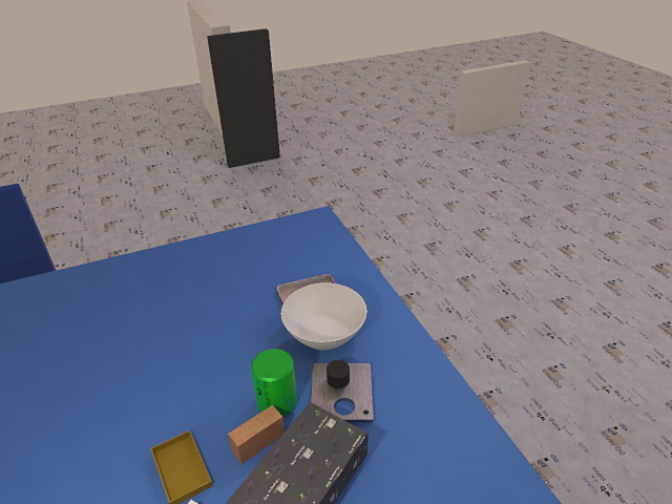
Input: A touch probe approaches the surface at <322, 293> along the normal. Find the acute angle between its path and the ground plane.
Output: 27°
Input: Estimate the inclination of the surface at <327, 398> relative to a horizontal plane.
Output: 0°
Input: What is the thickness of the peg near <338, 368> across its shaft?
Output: 4.4 cm
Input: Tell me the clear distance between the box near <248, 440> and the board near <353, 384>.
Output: 4.9 cm
